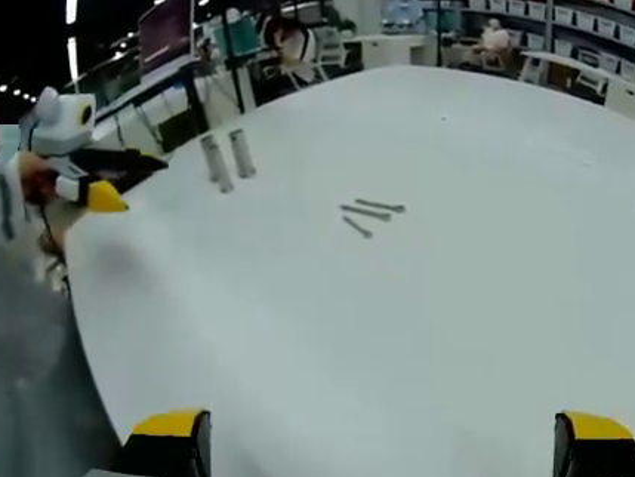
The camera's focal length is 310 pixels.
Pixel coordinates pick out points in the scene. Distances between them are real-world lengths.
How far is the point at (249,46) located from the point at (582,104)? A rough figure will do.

181 centimetres

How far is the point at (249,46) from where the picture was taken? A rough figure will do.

170 centimetres

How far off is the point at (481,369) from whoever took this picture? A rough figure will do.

15 centimetres

